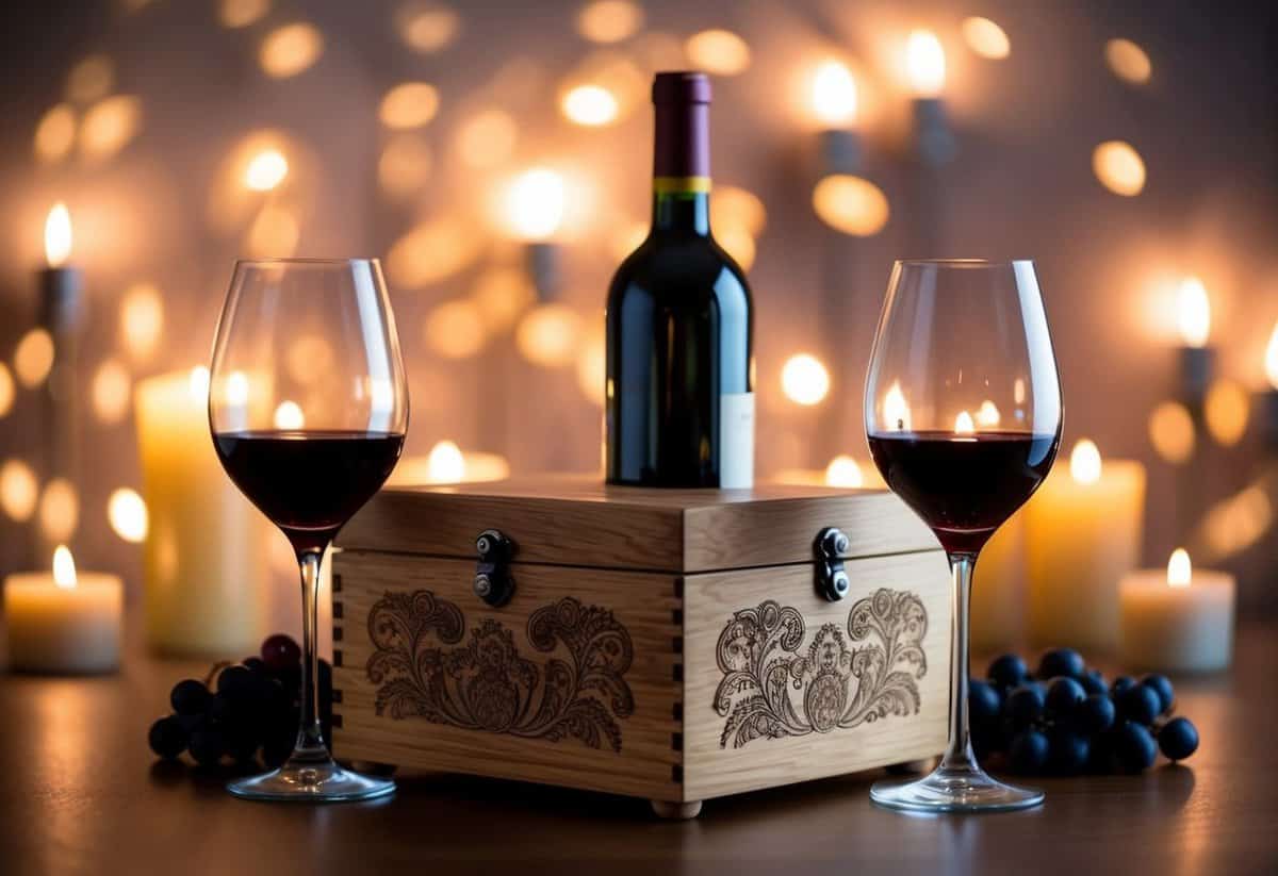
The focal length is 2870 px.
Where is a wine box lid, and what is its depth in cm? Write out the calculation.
Location: (634, 522)
Edges: (353, 522), (926, 526)
Size in pixels = sqrt((926 - 353)**2 + (526 - 522)**2) = 573 px
True size ~ 26.2 cm
Distance = focal length * true size / size in pixels = 2870 * 26.2 / 573 = 131.2 cm
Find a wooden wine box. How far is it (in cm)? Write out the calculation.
Location: (640, 637)
Edges: (333, 631), (947, 641)
Size in pixels = sqrt((947 - 333)**2 + (641 - 631)**2) = 614 px
True size ~ 28.1 cm
Distance = focal length * true size / size in pixels = 2870 * 28.1 / 614 = 131.3 cm
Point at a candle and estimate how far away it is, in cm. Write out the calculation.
Location: (196, 528)
Edges: (173, 375), (216, 656)
Size in pixels = sqrt((216 - 173)**2 + (656 - 375)**2) = 284 px
True size ~ 17.7 cm
Distance = focal length * true size / size in pixels = 2870 * 17.7 / 284 = 178.9 cm
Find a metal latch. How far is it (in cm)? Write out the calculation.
Location: (494, 567)
Edges: (493, 529), (494, 607)
Size in pixels = sqrt((494 - 493)**2 + (607 - 529)**2) = 78 px
True size ~ 3.6 cm
Distance = focal length * true size / size in pixels = 2870 * 3.6 / 78 = 132.5 cm
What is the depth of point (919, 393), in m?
1.285
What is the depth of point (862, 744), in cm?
135.4
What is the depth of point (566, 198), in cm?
195.0
